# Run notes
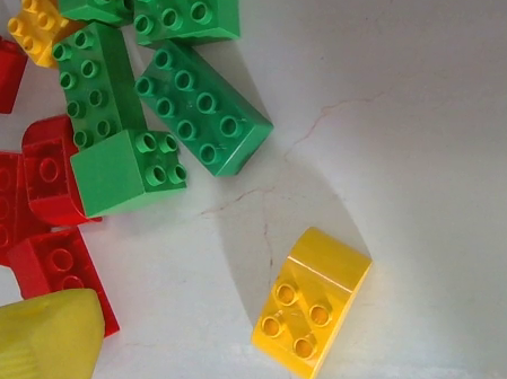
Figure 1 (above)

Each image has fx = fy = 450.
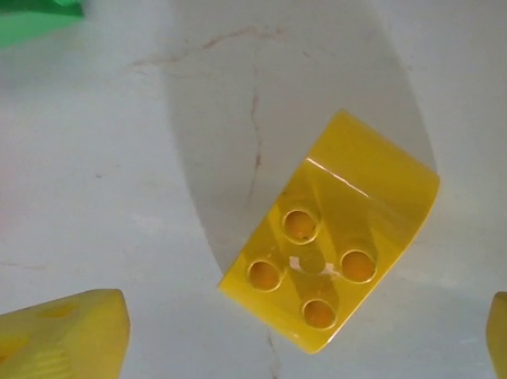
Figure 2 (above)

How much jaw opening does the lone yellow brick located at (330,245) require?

31 mm

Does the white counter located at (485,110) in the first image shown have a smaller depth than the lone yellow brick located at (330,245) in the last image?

No

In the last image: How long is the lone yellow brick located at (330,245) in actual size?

57 mm

